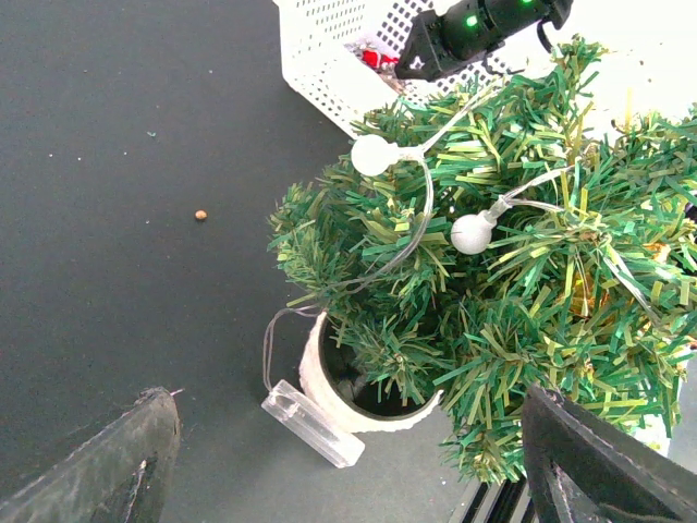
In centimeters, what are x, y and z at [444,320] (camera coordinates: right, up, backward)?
(3.9, -2.4, -17.9)

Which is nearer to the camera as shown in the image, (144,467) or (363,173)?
(144,467)

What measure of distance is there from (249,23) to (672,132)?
0.534m

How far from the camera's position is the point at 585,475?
0.231ft

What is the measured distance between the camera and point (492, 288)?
0.157 m

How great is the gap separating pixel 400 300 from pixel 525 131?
0.257 feet

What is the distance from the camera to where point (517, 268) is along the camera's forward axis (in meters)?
0.141

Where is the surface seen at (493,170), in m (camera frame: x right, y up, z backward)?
(0.055, 0.036, -0.163)

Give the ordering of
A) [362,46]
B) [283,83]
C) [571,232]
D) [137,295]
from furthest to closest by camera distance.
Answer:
[362,46] → [283,83] → [137,295] → [571,232]

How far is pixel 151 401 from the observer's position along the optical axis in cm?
8.4

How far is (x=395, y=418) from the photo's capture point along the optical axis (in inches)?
11.02

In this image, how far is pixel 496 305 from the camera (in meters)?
0.143

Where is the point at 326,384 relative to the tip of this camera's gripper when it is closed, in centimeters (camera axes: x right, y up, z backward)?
(-1.6, -4.5, -18.3)

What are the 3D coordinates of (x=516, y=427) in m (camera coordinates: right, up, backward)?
(0.058, -0.057, -0.147)

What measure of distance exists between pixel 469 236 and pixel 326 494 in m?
0.238

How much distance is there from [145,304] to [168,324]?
0.023 metres

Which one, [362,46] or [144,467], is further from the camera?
[362,46]

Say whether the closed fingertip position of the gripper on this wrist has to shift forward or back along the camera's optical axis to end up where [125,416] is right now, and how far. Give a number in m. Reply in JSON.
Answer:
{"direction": "back", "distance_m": 0.020}

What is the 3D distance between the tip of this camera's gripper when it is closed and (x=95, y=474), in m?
0.050

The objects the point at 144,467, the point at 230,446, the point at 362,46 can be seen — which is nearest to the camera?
the point at 144,467

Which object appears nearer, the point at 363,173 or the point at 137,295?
the point at 363,173

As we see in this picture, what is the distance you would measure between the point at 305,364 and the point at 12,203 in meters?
0.255

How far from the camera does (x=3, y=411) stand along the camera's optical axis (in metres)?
0.260

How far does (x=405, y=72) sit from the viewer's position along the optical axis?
20.72 inches

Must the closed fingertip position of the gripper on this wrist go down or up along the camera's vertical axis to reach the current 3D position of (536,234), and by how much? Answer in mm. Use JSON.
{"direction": "up", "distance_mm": 41}

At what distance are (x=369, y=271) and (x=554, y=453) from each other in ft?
0.331

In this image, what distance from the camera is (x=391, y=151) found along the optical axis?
15.8cm
